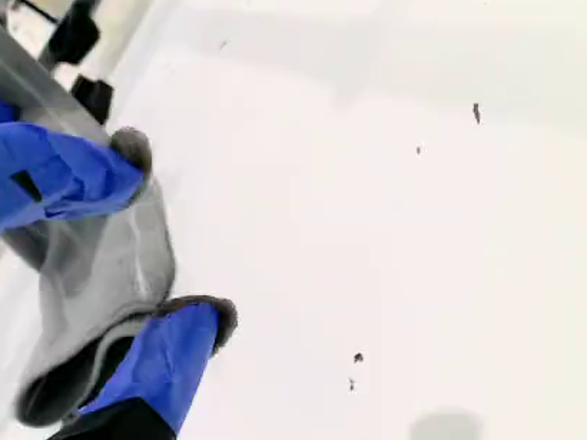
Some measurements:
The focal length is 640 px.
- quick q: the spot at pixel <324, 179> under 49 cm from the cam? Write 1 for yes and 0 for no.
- 1
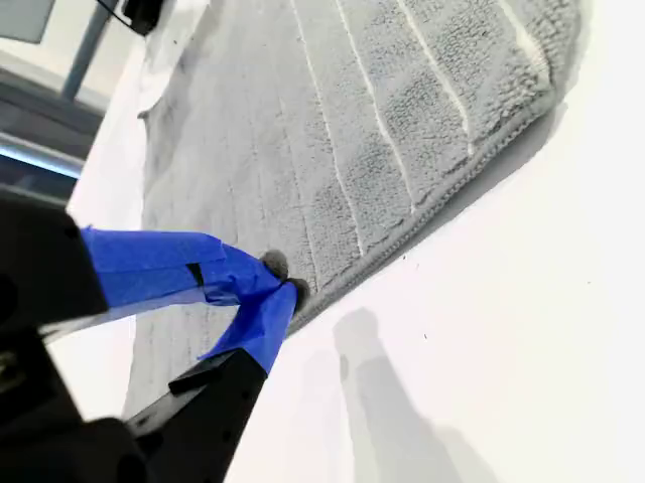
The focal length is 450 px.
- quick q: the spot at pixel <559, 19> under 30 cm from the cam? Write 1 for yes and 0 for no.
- 1
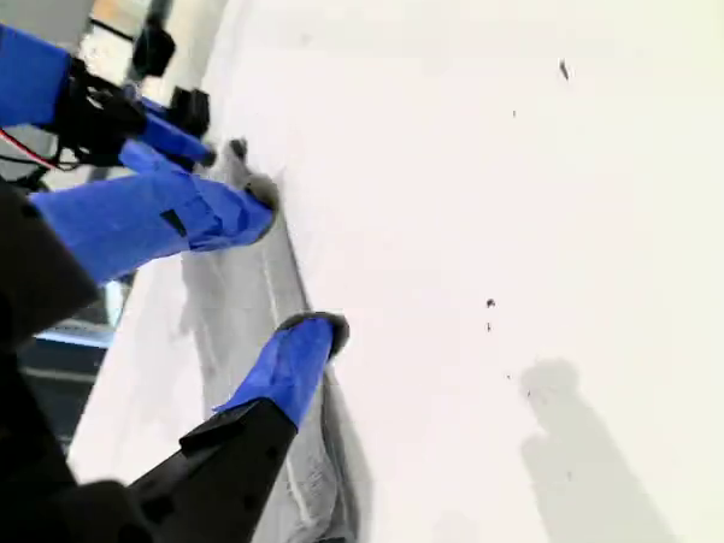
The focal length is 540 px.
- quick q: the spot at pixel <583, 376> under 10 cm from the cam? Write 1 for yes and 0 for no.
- 0
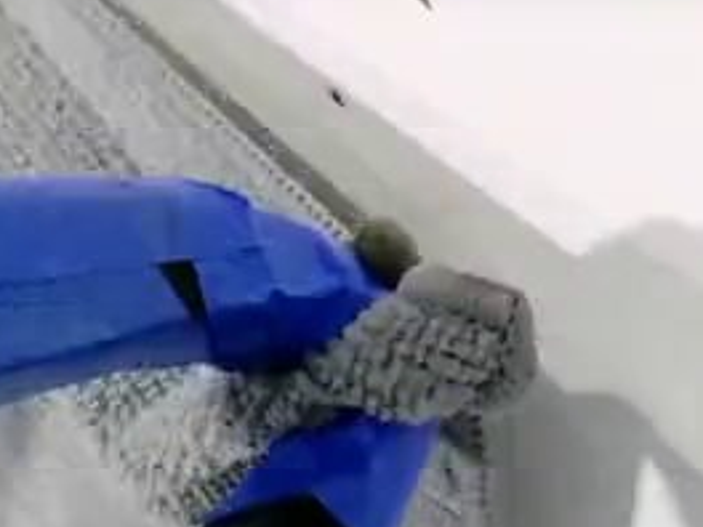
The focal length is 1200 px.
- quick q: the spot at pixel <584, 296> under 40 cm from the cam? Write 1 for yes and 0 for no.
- 1
